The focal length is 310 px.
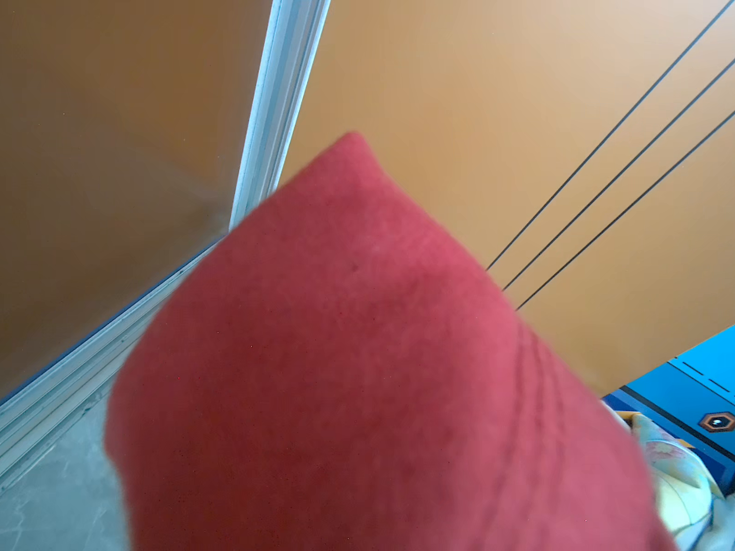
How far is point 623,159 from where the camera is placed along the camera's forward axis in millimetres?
324

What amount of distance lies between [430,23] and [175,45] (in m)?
0.235

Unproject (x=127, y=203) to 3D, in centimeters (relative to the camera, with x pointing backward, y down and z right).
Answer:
(-26.8, -5.9, -20.9)

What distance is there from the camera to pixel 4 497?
0.641 ft

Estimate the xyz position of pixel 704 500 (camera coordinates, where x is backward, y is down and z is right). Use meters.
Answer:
(-0.349, 0.236, 0.379)

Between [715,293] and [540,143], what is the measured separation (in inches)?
10.96

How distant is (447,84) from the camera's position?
0.332 meters

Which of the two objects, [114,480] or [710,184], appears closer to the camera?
[114,480]

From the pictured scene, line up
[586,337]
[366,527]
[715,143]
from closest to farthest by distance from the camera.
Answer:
[366,527]
[715,143]
[586,337]

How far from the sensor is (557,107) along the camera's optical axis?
31.6cm

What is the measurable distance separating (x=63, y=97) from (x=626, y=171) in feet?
1.581

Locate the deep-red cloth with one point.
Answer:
[368, 357]

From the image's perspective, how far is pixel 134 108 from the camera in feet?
0.741

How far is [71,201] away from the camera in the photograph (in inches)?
8.72

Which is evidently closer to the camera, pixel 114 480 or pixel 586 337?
pixel 114 480

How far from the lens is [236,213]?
45.9cm

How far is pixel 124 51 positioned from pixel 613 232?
0.488 metres

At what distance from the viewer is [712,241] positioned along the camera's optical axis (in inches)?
13.42
